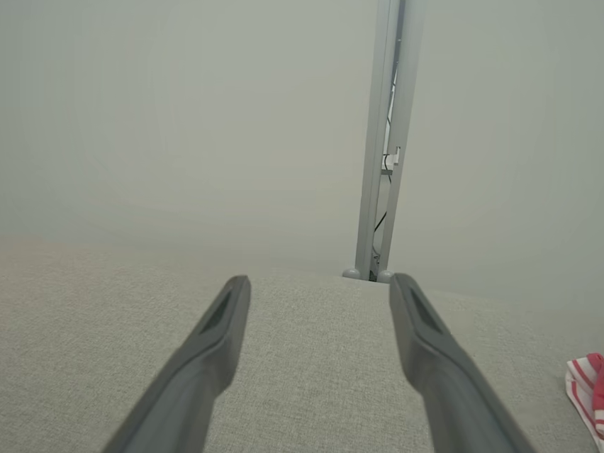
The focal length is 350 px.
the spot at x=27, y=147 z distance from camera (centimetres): 81
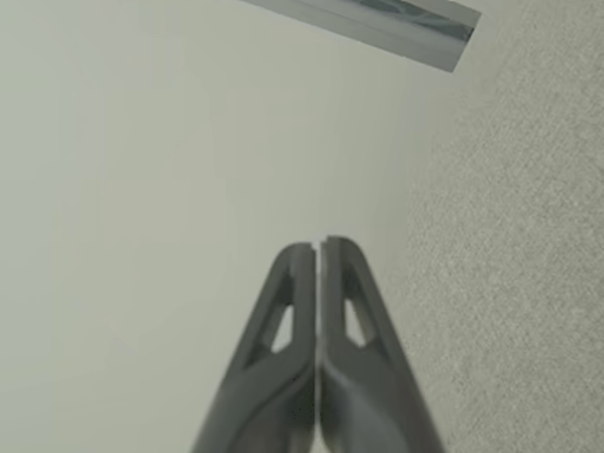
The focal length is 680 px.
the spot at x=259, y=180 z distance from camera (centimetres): 77
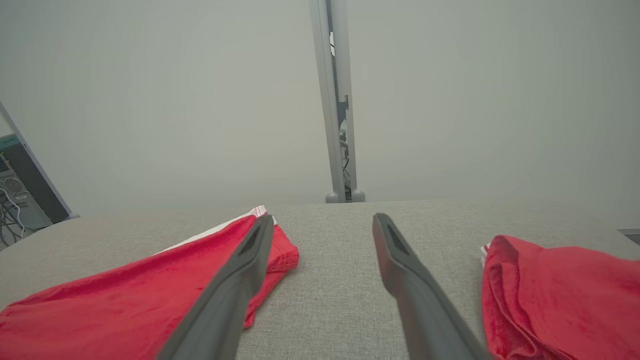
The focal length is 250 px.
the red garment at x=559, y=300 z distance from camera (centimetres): 17
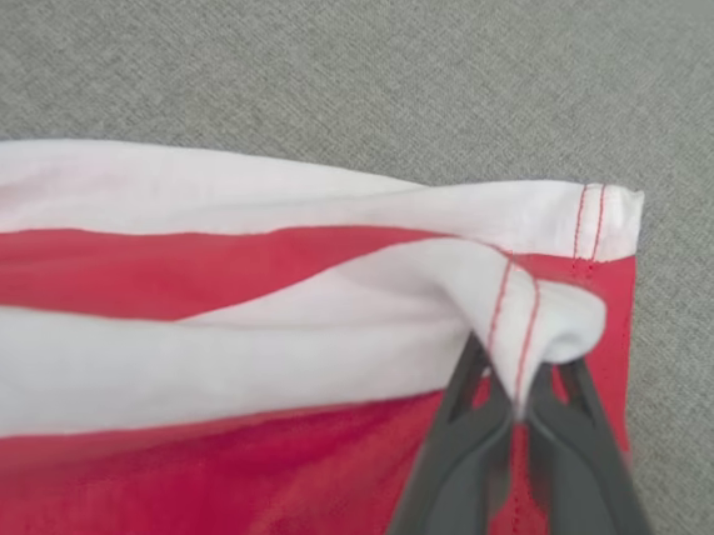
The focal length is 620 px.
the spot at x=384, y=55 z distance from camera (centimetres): 19
